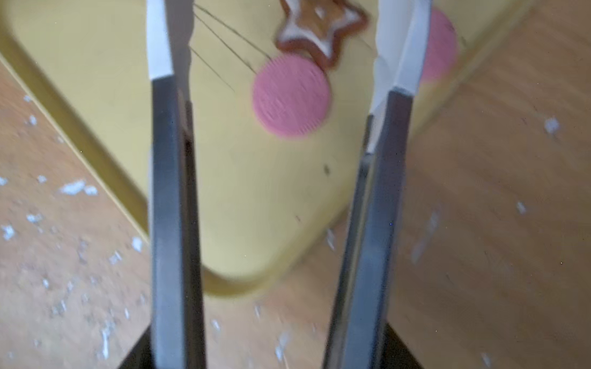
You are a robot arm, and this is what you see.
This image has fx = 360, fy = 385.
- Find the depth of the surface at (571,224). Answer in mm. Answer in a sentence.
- In this image, the depth of the surface at (571,224) is roughly 201 mm.
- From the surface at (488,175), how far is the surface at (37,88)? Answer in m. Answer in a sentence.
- A string stretched from the surface at (488,175) to the surface at (37,88) would measure 0.244 m.
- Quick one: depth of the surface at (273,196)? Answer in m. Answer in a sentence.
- The distance from the camera to the surface at (273,196) is 0.189 m.
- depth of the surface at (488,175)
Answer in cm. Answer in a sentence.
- Seen from the camera, the surface at (488,175) lies at a depth of 19.9 cm.
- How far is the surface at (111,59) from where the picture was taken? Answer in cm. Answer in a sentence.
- Relative to the camera, the surface at (111,59) sits at a depth of 18.4 cm.
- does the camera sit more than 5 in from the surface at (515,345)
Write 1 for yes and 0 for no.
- 1
